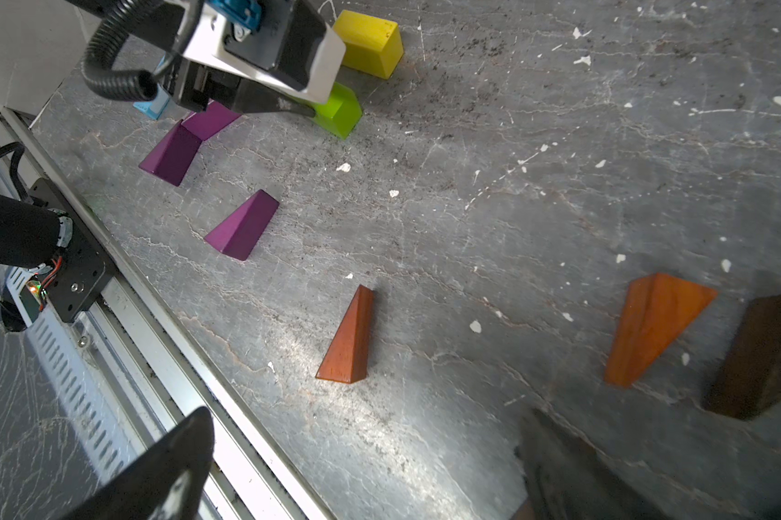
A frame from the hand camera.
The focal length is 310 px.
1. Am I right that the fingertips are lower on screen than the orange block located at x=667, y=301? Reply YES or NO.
YES
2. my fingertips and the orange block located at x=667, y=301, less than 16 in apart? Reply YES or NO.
YES
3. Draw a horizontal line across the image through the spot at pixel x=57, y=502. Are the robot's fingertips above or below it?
above
